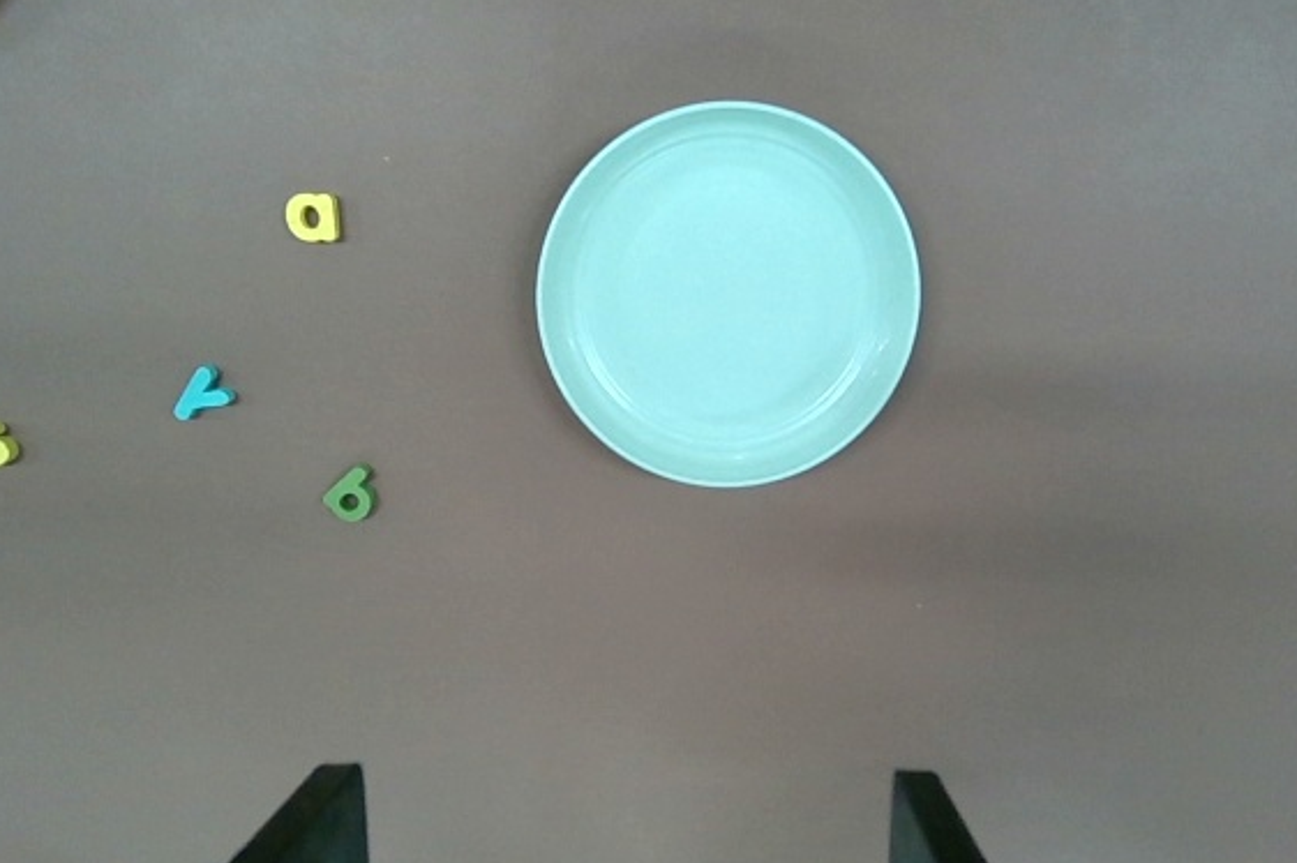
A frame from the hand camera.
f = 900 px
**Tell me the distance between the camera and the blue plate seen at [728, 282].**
~47.8 cm

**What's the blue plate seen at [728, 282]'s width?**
~19.7 cm

